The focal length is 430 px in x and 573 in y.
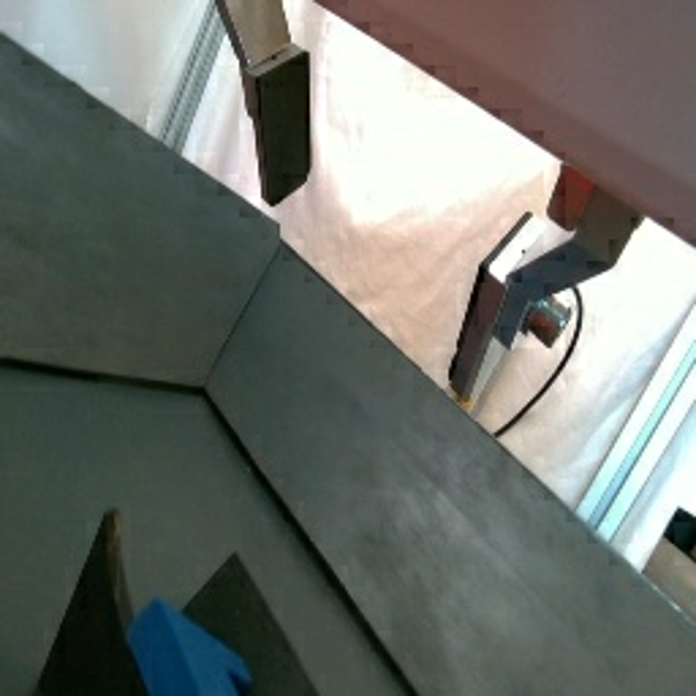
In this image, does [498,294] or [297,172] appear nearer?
[498,294]

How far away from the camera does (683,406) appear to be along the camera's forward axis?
41.9cm

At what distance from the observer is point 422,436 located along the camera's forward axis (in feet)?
1.474

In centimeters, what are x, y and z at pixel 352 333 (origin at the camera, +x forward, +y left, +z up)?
(53.0, -1.5, 1.6)

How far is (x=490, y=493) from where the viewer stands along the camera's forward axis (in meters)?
0.414

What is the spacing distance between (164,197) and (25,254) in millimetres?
153

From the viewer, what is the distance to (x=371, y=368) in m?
0.499

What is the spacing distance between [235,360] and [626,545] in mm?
449

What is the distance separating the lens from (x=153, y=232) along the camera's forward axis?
44.9 centimetres

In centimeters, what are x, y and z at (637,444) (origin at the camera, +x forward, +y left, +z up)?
(43.3, -30.6, -7.2)

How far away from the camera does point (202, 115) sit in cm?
90.6

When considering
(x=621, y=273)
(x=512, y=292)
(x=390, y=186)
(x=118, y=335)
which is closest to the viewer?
(x=512, y=292)

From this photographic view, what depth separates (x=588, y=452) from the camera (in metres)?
0.486

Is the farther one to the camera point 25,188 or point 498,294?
point 25,188

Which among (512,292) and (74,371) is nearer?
(512,292)

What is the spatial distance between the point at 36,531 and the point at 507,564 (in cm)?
35.7

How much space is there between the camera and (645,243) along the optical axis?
1.579 feet

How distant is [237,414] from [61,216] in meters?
0.216

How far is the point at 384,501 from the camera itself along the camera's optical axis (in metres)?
0.409

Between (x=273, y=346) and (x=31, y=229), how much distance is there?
0.832 feet

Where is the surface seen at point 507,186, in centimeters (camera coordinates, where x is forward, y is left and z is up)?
(55.1, -21.7, 16.0)

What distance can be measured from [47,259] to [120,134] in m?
0.132

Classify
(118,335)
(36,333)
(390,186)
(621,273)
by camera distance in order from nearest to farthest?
(36,333), (118,335), (621,273), (390,186)
